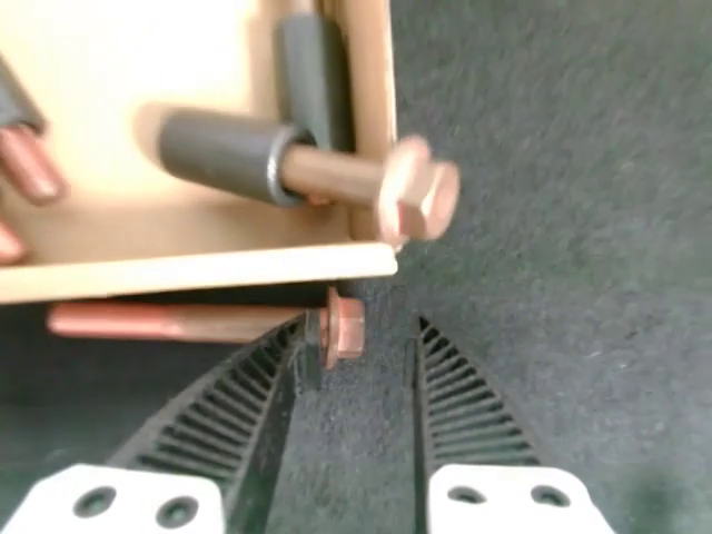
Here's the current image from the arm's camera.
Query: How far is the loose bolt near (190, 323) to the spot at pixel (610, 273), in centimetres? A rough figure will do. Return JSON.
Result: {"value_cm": 12}
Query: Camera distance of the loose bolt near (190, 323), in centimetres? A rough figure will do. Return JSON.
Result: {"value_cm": 12}
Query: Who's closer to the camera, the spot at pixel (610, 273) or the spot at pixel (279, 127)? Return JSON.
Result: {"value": "spot at pixel (279, 127)"}
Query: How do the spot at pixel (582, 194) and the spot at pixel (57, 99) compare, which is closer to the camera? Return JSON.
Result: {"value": "spot at pixel (57, 99)"}
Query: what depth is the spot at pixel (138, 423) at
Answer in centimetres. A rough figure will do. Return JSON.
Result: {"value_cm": 13}
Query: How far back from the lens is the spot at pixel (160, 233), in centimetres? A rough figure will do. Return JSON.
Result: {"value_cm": 13}
